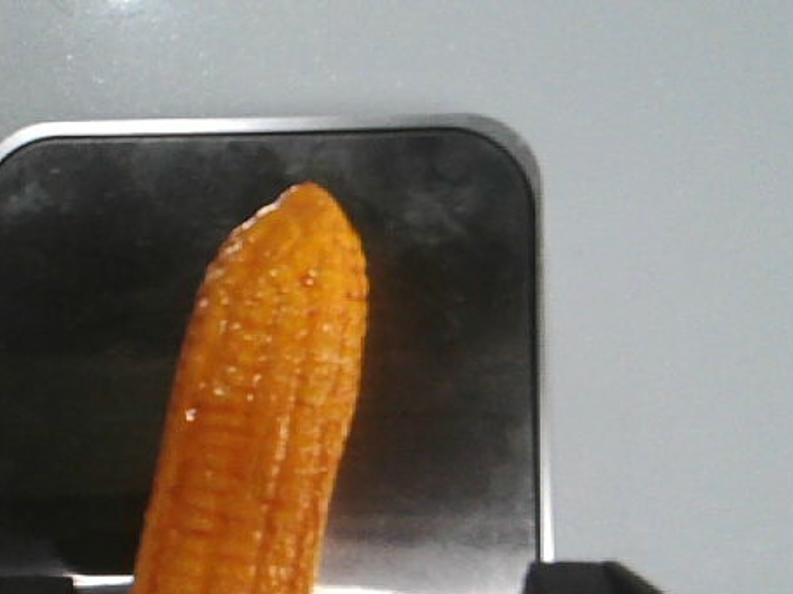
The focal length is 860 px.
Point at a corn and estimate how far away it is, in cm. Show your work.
Pixel: (241, 525)
Endpoints: (153, 484), (326, 519)
Size in pixels = sqrt((326 - 153)^2 + (519 - 484)^2) = 177 px
Physical size: about 3.6 cm
Distance = focal length * physical size / size in pixels = 860 * 3.6 / 177 = 17.5 cm
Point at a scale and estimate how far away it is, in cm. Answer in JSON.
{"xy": [462, 351], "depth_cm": 20.6}
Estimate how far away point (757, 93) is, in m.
0.240
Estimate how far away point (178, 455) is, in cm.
17.4
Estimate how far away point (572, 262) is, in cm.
24.2
